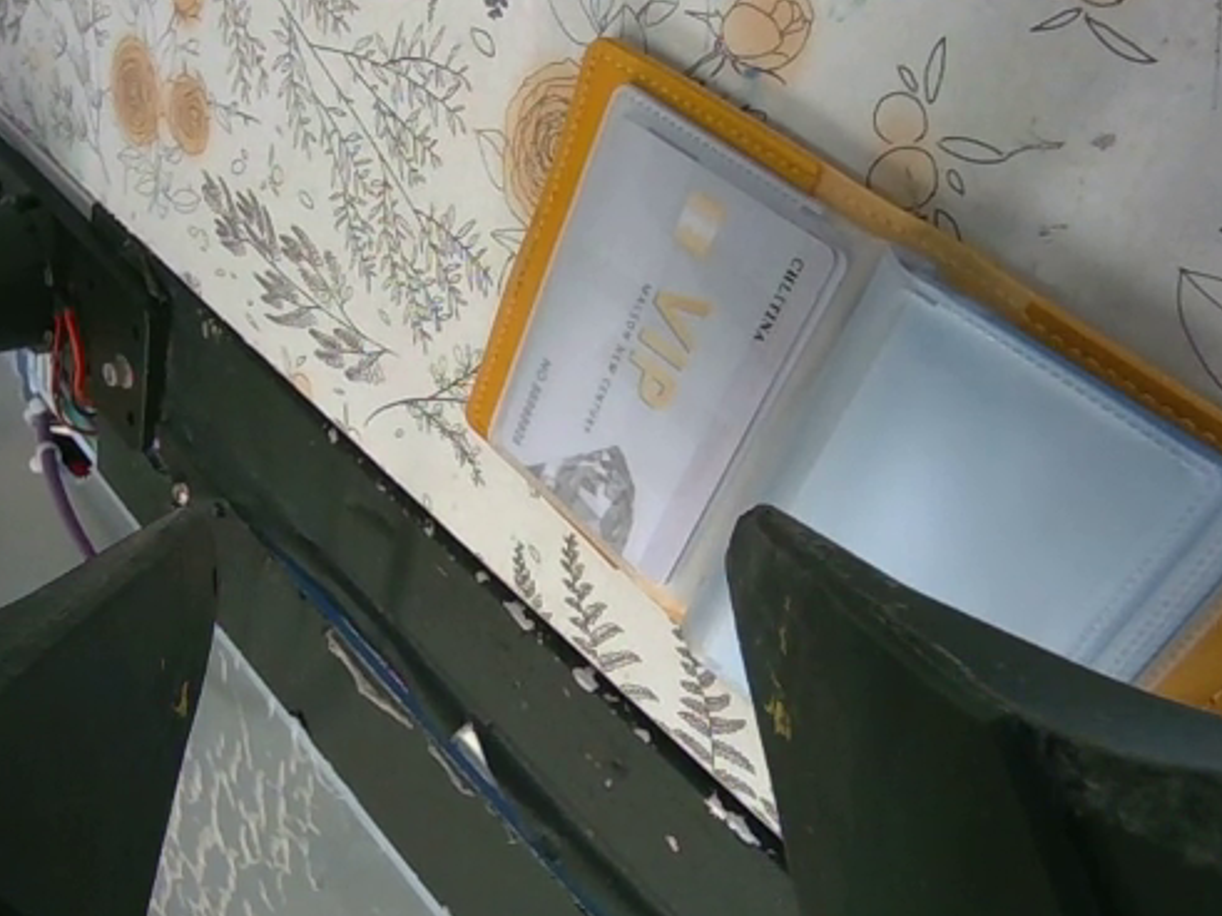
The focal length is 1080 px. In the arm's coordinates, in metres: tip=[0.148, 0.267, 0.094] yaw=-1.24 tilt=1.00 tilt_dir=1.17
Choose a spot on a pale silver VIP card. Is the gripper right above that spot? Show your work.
Pale silver VIP card: pixel (690, 280)
Spot straight below the gripper: (789, 415)
Gap right in the image ≈ -0.024 m
Gap up in the image ≈ 0.022 m
Image right, in the arm's axes = (cos(yaw), sin(yaw)) = (cos(-1.24), sin(-1.24)) = (0.325, -0.946)
Image up, in the arm's axes = (-sin(yaw), cos(yaw)) = (0.946, 0.325)
Move = gap right × image right + gap up × image up = -0.024 × (0.325, -0.946) + 0.022 × (0.946, 0.325) = (0.013, 0.030) m
New position = tip + move = (0.148, 0.267) + (0.013, 0.030) = (0.161, 0.297) m
Distance to move = √(0.013² + 0.030²) = 0.033 m
Lined up (within 0.02 m)? 0.033 ≥ 0.02, so no
